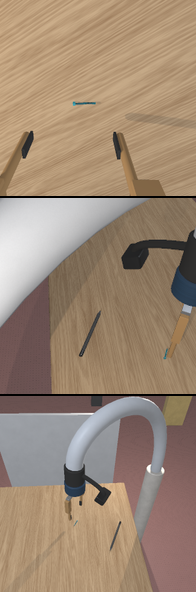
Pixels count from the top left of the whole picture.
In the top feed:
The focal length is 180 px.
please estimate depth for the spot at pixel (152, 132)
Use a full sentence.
From the viewpoint of this photo, the spot at pixel (152, 132) is 24.5 centimeters away.

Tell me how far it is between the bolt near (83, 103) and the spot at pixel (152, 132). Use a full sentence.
A straight line from the bolt near (83, 103) to the spot at pixel (152, 132) would be 10.0 centimeters long.

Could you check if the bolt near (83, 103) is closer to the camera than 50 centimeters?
Yes.

